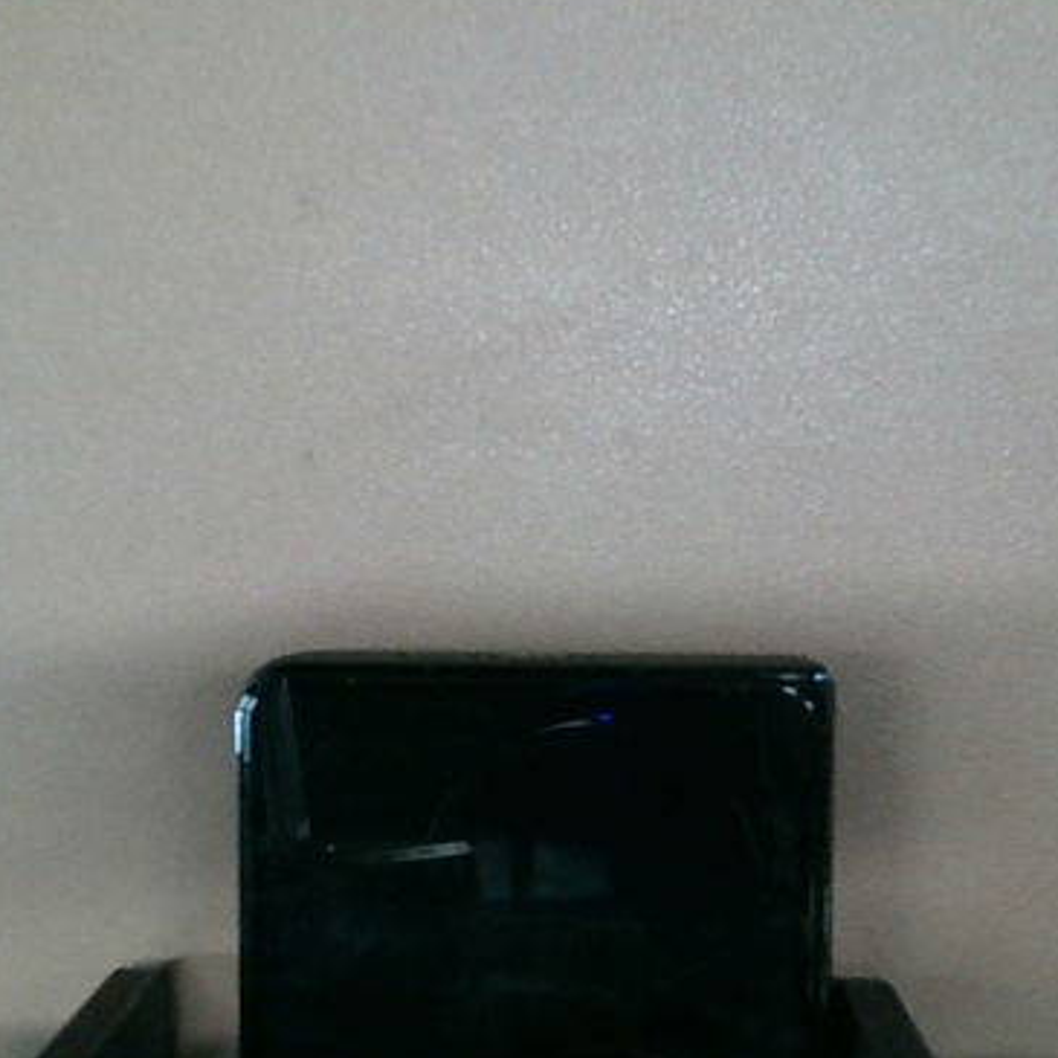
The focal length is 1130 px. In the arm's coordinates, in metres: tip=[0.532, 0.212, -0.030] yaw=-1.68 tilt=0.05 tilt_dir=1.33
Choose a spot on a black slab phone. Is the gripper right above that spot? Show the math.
Black slab phone: pixel (543, 911)
Going straight down, the gripper lands at: (506, 999)
Gap right in the image ≈ 0.009 m
Gap up in the image ≈ 0.026 m
Image right, in the arm's axes = (cos(yaw), sin(yaw)) = (cos(-1.68), sin(-1.68)) = (-0.109, -0.994)
Image up, in the arm's axes = (-sin(yaw), cos(yaw)) = (0.994, -0.109)
Move = gap right * image right + gap up * image up = 0.009 * (-0.109, -0.994) + 0.026 * (0.994, -0.109) = (0.025, -0.012) m
Target = tip + move = (0.532, 0.212) + (0.025, -0.012) = (0.557, 0.200) m
Distance to move = sqrt(0.025^2 + (-0.012)^2) = 0.028 m
Lined up (within 0.02 m)? 0.028 >= 0.02, so no
